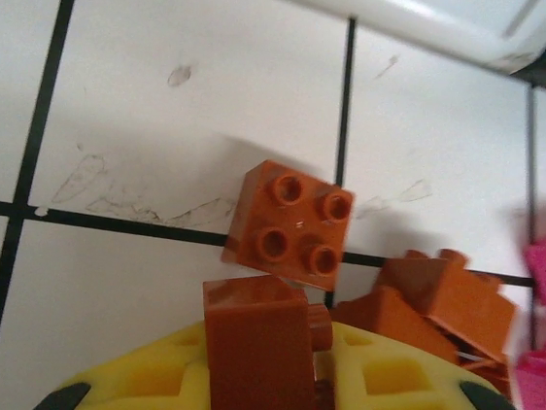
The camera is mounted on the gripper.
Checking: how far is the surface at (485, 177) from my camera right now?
The camera is 16.9cm from the surface at (485, 177).
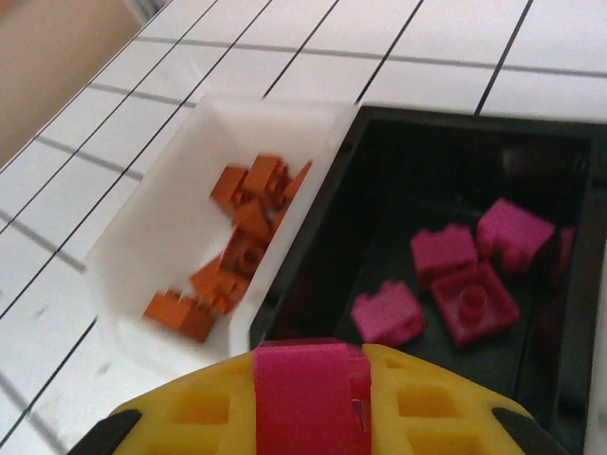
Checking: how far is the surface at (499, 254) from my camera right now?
The camera is 20.4cm from the surface at (499, 254).
